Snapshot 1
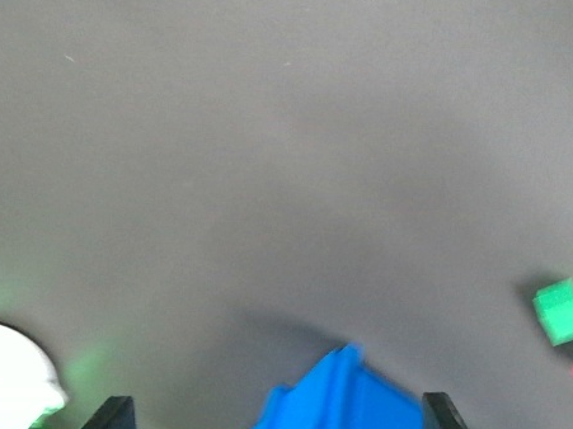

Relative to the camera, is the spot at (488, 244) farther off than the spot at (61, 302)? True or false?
false
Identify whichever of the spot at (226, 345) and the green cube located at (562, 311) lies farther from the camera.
the spot at (226, 345)
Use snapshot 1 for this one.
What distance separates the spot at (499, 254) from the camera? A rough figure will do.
about 0.47 metres
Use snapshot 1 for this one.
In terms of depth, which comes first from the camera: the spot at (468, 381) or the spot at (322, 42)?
the spot at (322, 42)
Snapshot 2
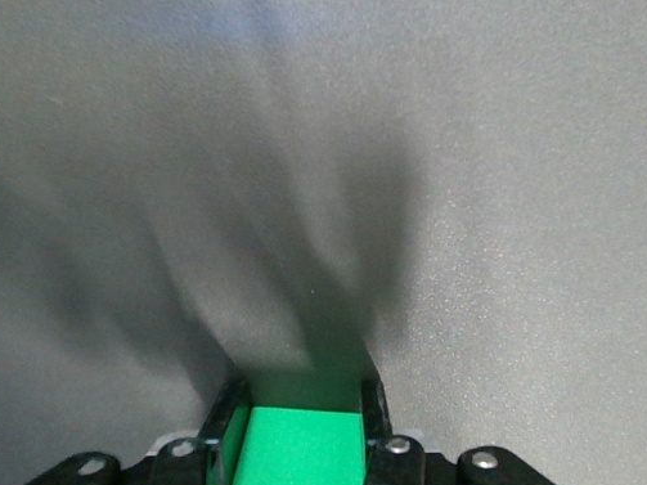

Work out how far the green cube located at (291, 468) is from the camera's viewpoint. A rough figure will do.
about 0.13 metres
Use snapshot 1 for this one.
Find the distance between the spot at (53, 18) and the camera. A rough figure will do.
about 0.47 metres
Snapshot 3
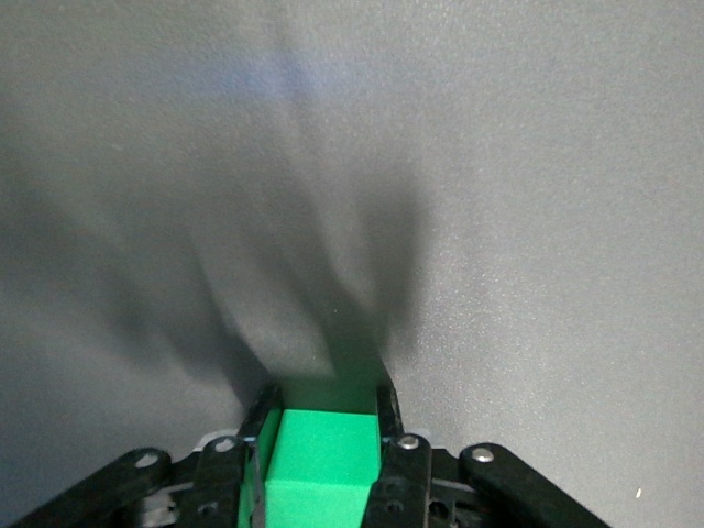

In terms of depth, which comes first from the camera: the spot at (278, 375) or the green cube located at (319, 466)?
the green cube located at (319, 466)
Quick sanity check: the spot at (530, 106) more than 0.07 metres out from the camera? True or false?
true
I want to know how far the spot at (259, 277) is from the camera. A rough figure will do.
about 0.14 metres
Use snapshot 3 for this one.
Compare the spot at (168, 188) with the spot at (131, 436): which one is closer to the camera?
the spot at (168, 188)
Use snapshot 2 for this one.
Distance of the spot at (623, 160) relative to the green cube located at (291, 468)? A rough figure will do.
about 0.12 metres
